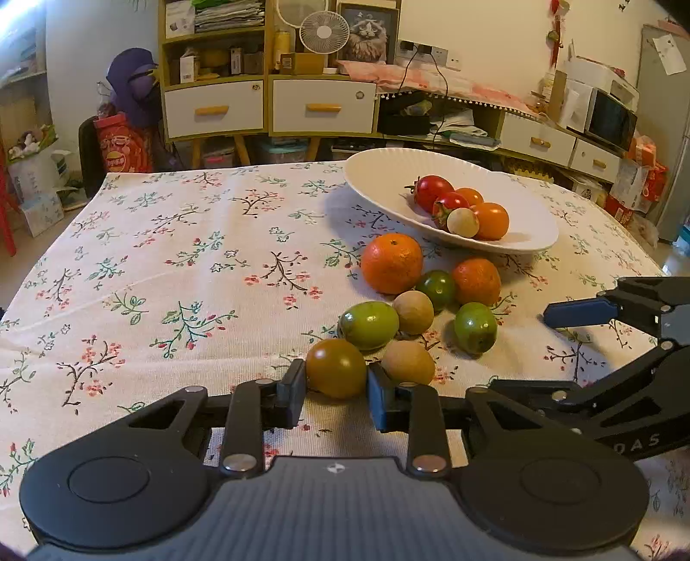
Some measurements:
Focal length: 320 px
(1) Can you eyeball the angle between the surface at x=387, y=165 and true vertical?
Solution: about 60 deg
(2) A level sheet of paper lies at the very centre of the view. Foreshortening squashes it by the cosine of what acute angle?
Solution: about 49 deg
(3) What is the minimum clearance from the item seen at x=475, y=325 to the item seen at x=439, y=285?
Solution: about 0.5 in
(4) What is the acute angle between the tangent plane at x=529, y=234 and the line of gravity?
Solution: about 62 deg
